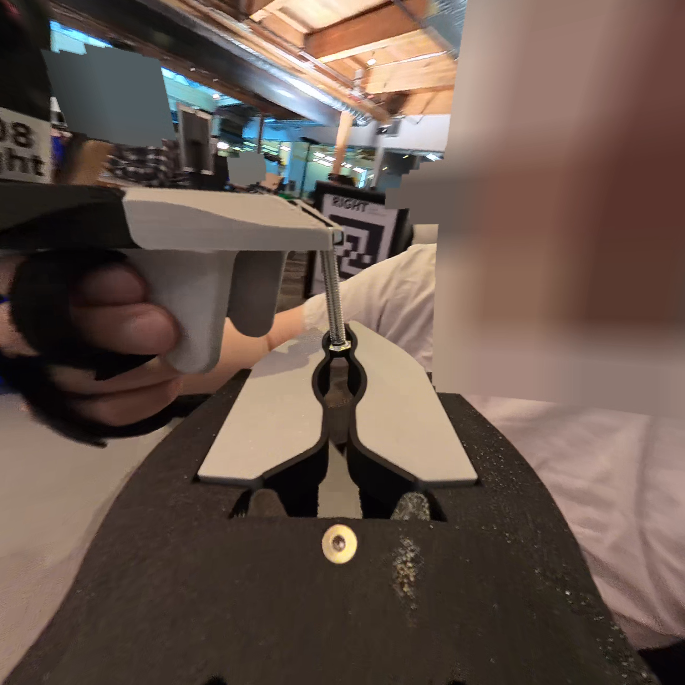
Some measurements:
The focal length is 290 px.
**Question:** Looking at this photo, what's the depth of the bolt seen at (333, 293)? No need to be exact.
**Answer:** Roughly 10 cm.

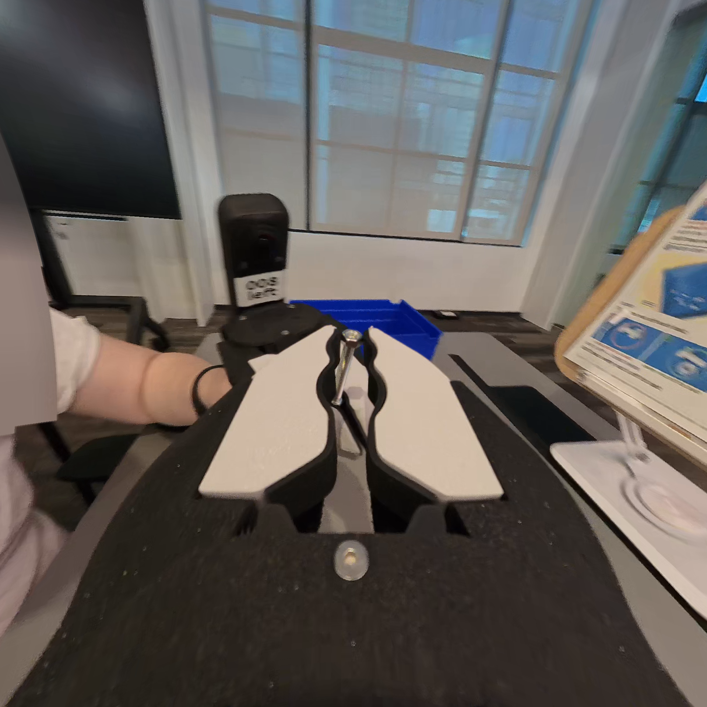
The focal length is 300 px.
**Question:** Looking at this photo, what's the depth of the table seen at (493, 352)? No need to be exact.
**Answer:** Roughly 75 cm.

